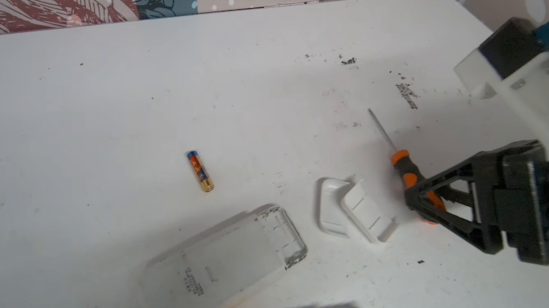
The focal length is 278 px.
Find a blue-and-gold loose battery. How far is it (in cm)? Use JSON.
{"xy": [200, 170], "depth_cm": 26.5}
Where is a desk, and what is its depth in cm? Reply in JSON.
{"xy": [46, 119], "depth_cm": 27.8}
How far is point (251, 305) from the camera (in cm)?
22.1
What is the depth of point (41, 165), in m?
0.254
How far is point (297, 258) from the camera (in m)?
0.234
